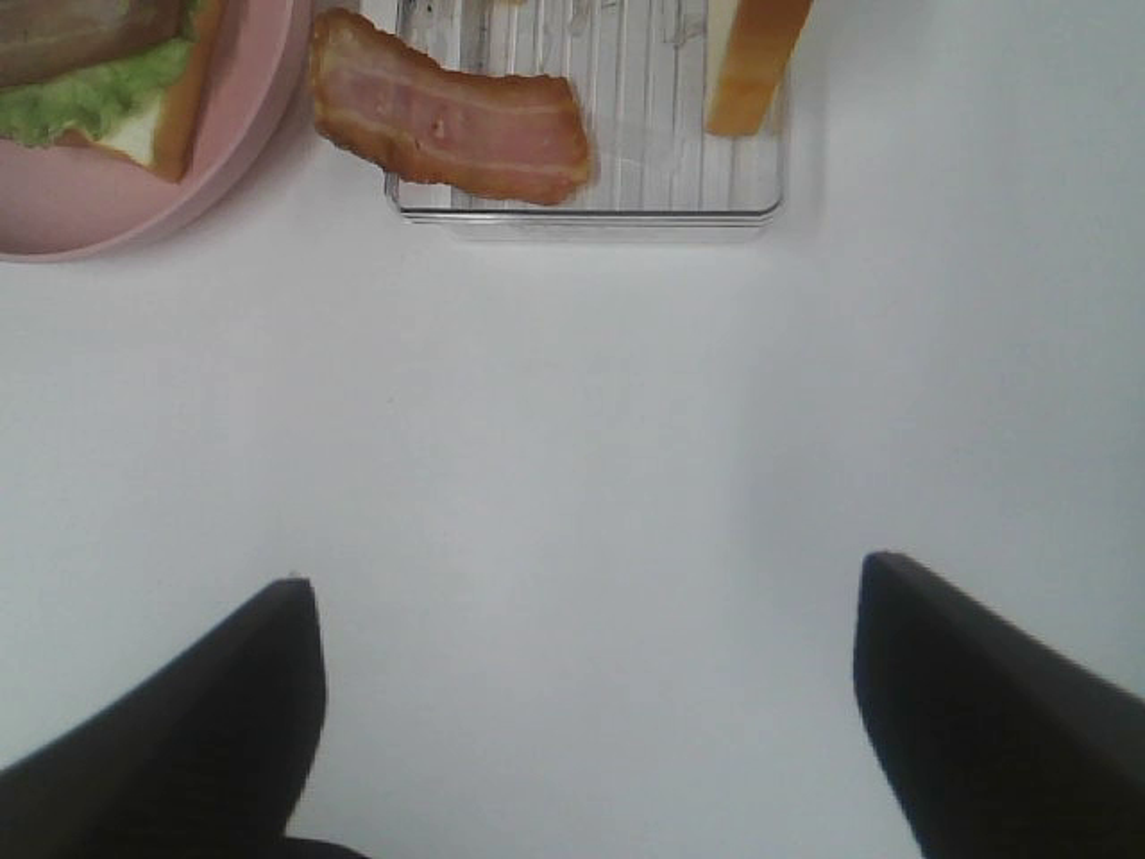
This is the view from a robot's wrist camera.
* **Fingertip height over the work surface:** 20.4 cm
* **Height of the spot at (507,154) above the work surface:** 2.7 cm
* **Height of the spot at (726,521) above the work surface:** 0.0 cm
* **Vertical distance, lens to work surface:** 32.5 cm
